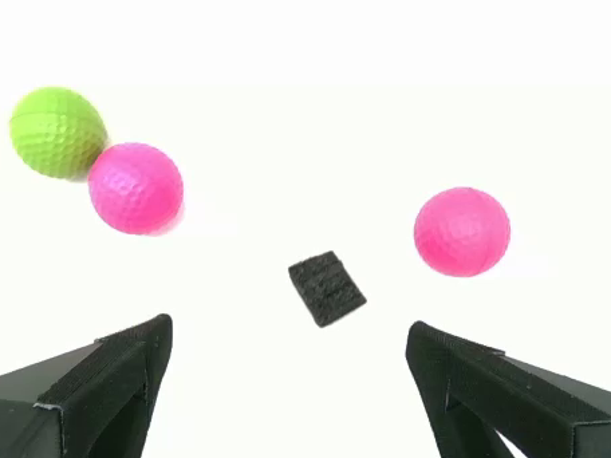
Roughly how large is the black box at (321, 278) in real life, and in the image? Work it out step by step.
True size ≈ 3.0 cm
Edge pixels: (309, 259), (343, 315)
Apparent size = √((343 − 309)² + (315 − 259)²) = 66 px
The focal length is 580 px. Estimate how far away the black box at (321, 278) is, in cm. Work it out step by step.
Distance = focal length × true size ÷ apparent size = 580 × 3.0 ÷ 66 = 26.4 cm
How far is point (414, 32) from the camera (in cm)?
29.6
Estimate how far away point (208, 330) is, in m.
0.273
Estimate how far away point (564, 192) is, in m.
0.290
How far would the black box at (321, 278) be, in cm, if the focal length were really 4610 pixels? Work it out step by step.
Distance = focal length × true size ÷ apparent size = 4610 × 3.0 ÷ 66 = 209.5 cm
